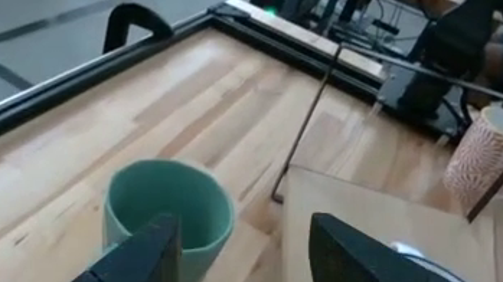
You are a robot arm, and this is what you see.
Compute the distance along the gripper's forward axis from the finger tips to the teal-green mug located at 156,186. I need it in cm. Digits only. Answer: 22.8
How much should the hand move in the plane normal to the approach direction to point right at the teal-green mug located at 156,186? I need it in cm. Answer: 5.1 left, 8.9 down
